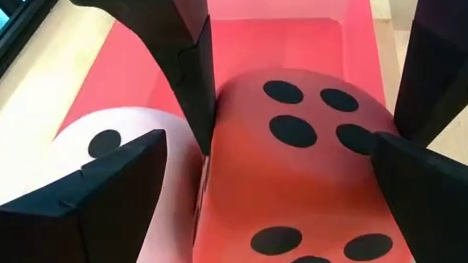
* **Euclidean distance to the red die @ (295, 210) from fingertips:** 0.023 meters
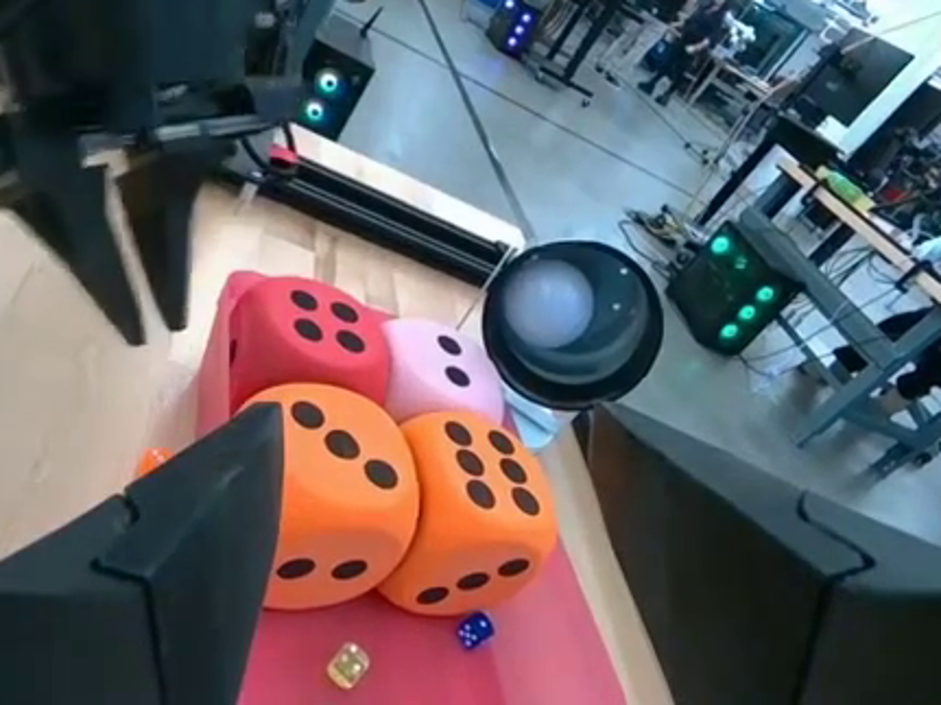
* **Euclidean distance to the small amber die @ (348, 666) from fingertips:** 0.264 meters
